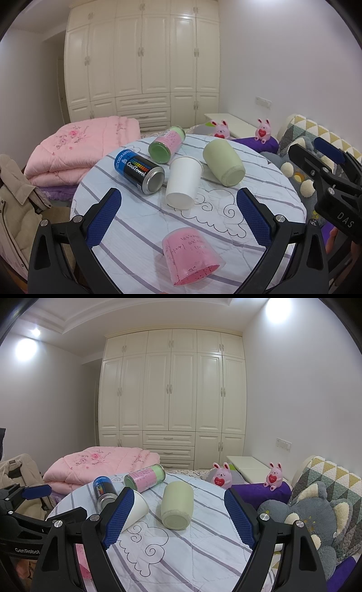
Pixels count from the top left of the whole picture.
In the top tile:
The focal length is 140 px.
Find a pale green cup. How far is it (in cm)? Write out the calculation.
Pixel: (224, 162)
Edges: (211, 171), (237, 153)
Size in pixels = √((237 - 211)² + (171 - 153)²) = 32 px
Physical size ≈ 7.1 cm
Depth = focal length × physical size / size in pixels = 140 × 7.1 / 32 = 31.1 cm
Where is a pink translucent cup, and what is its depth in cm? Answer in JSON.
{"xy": [191, 257], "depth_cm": 11.3}
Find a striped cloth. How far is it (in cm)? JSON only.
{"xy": [260, 188], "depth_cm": 27.6}
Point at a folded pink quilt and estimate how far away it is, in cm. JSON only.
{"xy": [79, 147], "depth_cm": 75.9}
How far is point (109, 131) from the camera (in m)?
1.054
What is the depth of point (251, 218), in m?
0.079
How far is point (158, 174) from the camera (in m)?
0.266
